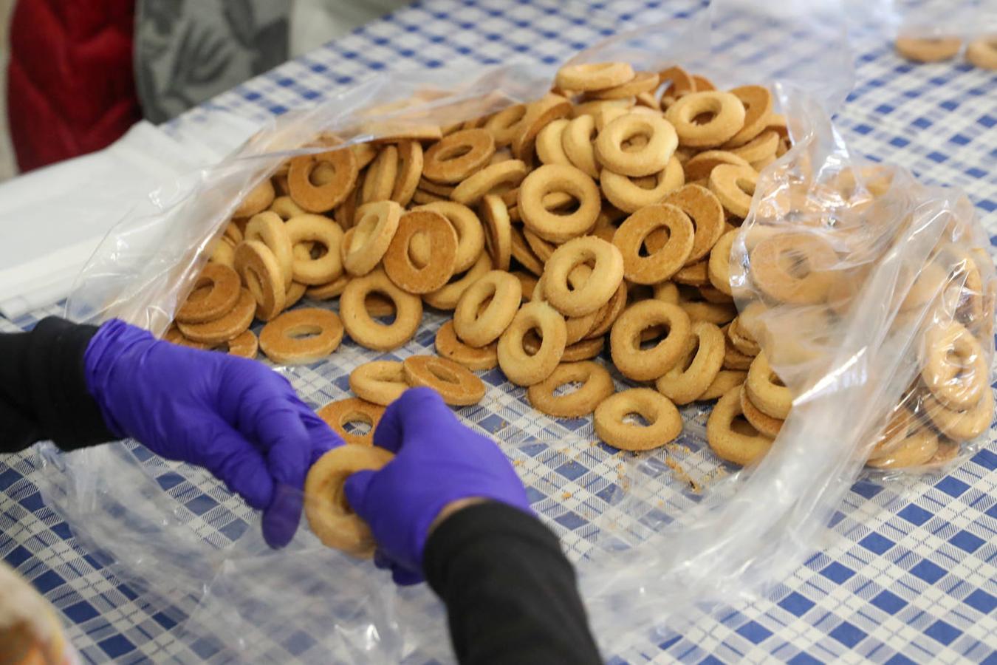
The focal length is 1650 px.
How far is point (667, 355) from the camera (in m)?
1.154
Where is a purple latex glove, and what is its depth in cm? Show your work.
Pixel: (211, 418)
Edge pixels: (90, 344), (305, 473)
Size in the image = √((305 - 90)² + (473 - 344)²) = 251 px
Real size ≈ 15.2 cm
Distance from the camera = focal length × real size / size in the image = 1650 × 15.2 / 251 = 99.9 cm
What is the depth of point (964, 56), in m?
1.628
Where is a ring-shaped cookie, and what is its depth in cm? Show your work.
Pixel: (335, 502)
Edge pixels: (337, 548), (347, 444)
Size in the image = √((347 - 337)² + (548 - 444)²) = 104 px
Real size ≈ 6.0 cm
Distance from the camera = focal length × real size / size in the image = 1650 × 6.0 / 104 = 95.2 cm
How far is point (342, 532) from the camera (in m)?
0.932
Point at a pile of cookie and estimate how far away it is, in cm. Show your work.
Pixel: (529, 259)
Edge pixels: (205, 271), (834, 253)
Size in the image = √((834 - 205)² + (271 - 253)²) = 629 px
Real size ≈ 46.7 cm
Distance from the camera = focal length × real size / size in the image = 1650 × 46.7 / 629 = 122.5 cm
